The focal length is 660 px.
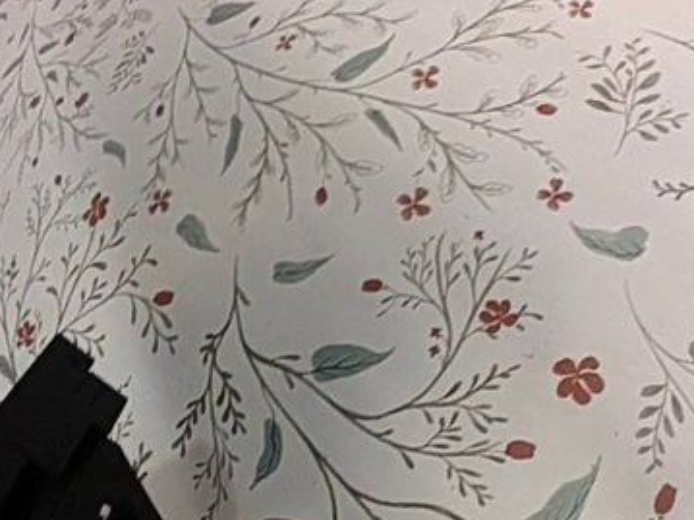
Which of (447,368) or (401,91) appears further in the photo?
(401,91)

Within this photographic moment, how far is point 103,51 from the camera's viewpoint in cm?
40.3

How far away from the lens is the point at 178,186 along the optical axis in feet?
1.028

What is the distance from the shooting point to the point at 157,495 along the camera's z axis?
0.247m

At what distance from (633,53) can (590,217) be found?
3.01 inches

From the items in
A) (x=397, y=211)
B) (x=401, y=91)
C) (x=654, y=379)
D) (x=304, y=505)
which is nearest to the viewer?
(x=654, y=379)

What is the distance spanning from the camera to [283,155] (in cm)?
29.3

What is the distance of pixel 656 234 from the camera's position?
20.9 centimetres

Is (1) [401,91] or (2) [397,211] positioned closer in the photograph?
(2) [397,211]

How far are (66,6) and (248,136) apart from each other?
0.271 metres

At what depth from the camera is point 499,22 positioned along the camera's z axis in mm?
274

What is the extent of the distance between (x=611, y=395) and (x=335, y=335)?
103 millimetres

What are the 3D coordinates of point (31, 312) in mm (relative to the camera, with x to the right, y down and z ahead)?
(-168, 27, 325)

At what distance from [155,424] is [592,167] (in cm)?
20.1

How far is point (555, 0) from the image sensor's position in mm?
267

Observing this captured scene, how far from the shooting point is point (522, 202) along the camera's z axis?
23.5 cm

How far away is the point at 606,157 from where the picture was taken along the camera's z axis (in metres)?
0.228

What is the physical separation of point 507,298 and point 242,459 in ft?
0.373

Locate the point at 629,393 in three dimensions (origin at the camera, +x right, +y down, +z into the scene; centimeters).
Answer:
(8.9, 4.1, 19.2)

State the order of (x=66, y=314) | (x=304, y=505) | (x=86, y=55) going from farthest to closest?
(x=86, y=55) > (x=66, y=314) > (x=304, y=505)

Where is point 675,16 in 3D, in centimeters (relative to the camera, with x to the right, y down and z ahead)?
(13.7, -10.1, 23.9)

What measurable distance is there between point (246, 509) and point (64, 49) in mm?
358

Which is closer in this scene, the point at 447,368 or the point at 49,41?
the point at 447,368
